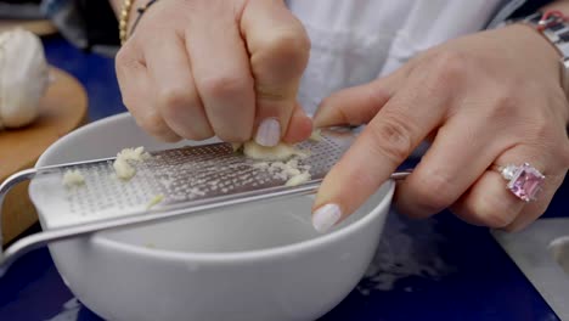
Query: How long is the bowl rim near (x=224, y=255) physically?
Result: Estimated 6.0 inches.
